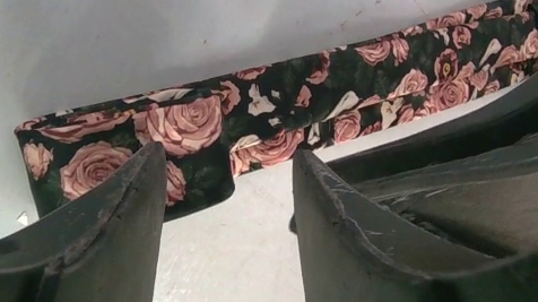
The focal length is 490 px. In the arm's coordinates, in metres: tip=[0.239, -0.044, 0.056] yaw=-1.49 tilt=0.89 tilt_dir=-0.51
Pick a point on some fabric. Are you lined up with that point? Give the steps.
Fabric: at (311, 103)
Going straight down, the gripper lands at: (203, 149)
Gap right in the picture ≈ 0.073 m
Gap up in the picture ≈ 0.004 m
Picture right, in the arm's axes = (cos(yaw), sin(yaw)) = (cos(-1.49), sin(-1.49)) = (0.081, -0.997)
Picture up, in the arm's axes = (-sin(yaw), cos(yaw)) = (0.997, 0.081)
Move = gap right × picture right + gap up × picture up = 0.073 × (0.081, -0.997) + 0.004 × (0.997, 0.081) = (0.010, -0.072) m
Target = tip + move = (0.239, -0.044) + (0.010, -0.072) = (0.249, -0.116) m
Length of the move = √(0.010² + (-0.072)²) = 0.073 m
Lined up (within 0.02 m)? 0.073 ≥ 0.02, so no
